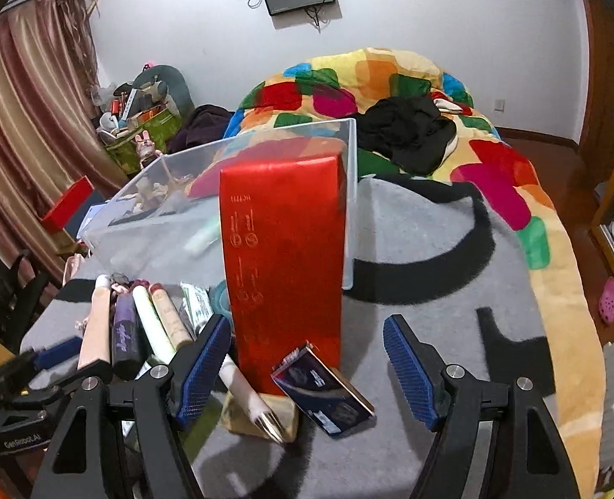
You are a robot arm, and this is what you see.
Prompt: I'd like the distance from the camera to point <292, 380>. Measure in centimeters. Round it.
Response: Around 11 cm.

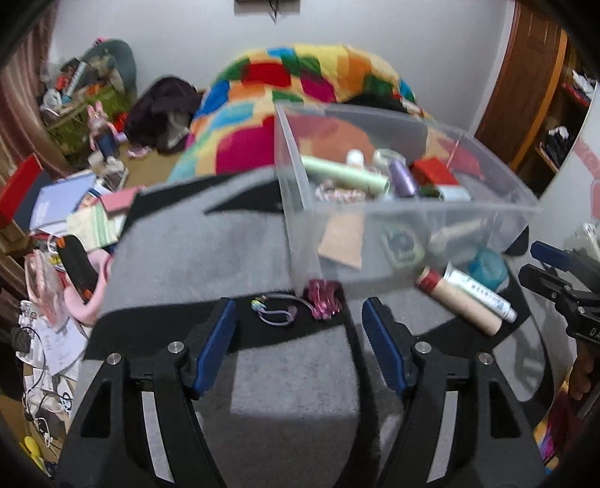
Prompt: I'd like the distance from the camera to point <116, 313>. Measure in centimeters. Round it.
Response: Around 12 cm.

